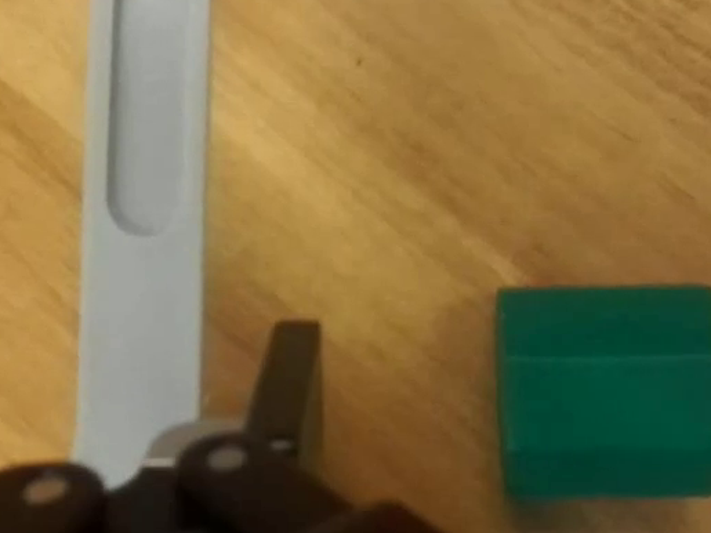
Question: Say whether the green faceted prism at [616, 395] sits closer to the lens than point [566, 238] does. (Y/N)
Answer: Y

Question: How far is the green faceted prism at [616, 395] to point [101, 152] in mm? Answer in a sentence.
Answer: The green faceted prism at [616, 395] and point [101, 152] sit about 91 millimeters from each other.

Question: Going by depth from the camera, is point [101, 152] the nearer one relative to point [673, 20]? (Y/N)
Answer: Y

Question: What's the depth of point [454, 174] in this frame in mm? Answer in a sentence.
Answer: The distance between the lens and point [454, 174] is 206 millimeters.

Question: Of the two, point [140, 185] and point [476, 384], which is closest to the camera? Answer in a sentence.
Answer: Between point [140, 185] and point [476, 384], the one that comes first in depth is point [140, 185].

